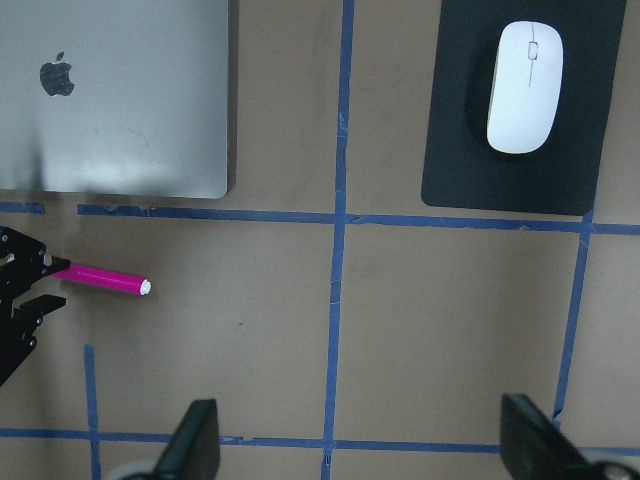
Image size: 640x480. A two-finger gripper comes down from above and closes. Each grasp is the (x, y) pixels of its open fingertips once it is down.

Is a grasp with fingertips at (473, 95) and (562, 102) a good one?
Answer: Yes

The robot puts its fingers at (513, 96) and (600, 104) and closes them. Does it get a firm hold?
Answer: No

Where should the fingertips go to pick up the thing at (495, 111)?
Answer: [[475, 87], [563, 93]]

